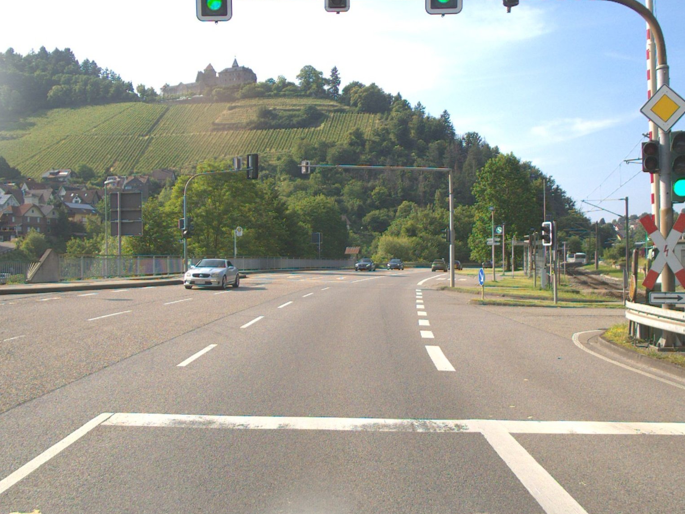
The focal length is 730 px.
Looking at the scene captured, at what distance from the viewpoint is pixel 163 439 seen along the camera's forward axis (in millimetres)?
6085

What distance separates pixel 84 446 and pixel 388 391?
146 inches

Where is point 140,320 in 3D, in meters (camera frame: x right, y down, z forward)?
(-4.58, 1.37, 16.45)

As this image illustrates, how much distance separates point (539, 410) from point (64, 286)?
25920 mm

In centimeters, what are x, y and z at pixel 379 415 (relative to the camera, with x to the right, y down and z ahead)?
(37, 148, 716)

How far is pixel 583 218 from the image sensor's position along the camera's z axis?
2746 inches

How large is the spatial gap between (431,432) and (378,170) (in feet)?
105

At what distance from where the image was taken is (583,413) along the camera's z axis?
24.4ft

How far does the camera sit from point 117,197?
134 feet

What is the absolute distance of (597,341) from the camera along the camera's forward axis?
14.7 metres

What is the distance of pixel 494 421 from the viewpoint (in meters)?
6.96

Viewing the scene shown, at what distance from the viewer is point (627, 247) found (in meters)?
69.6

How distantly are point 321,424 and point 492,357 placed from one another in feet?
19.1

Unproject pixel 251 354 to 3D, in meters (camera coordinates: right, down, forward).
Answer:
(-1.44, 1.47, 11.52)

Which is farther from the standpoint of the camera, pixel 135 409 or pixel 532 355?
pixel 532 355

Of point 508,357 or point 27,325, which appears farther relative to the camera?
point 27,325

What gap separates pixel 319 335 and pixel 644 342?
241 inches

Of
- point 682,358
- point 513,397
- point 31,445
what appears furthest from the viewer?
point 682,358

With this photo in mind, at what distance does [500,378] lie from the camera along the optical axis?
9.70 m

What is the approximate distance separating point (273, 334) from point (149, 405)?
7067 mm

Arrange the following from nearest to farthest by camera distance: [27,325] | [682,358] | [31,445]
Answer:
[31,445] < [682,358] < [27,325]

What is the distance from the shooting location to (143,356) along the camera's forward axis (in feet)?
35.5

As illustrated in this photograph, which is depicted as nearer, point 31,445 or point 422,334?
point 31,445
